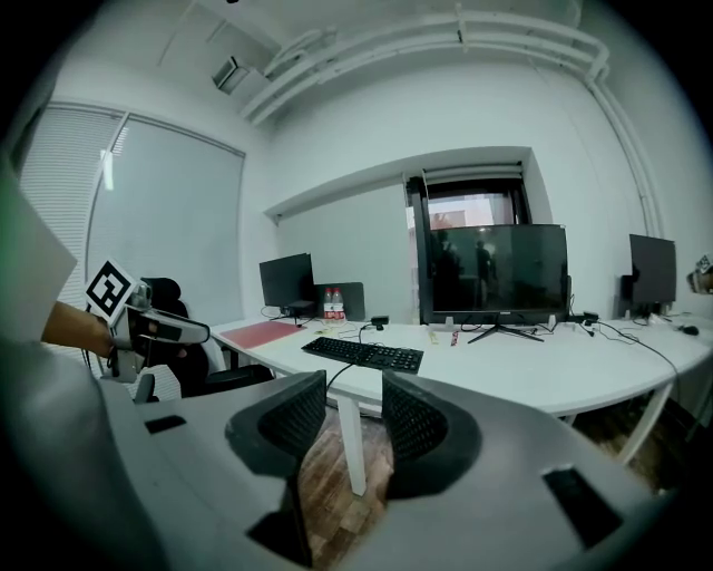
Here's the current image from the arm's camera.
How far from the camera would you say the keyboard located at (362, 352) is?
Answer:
Approximately 0.541m
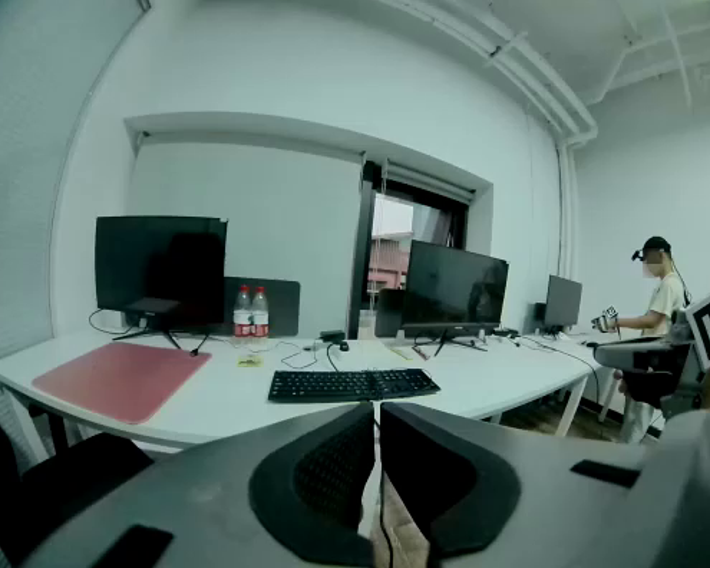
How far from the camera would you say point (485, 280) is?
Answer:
Approximately 0.927m
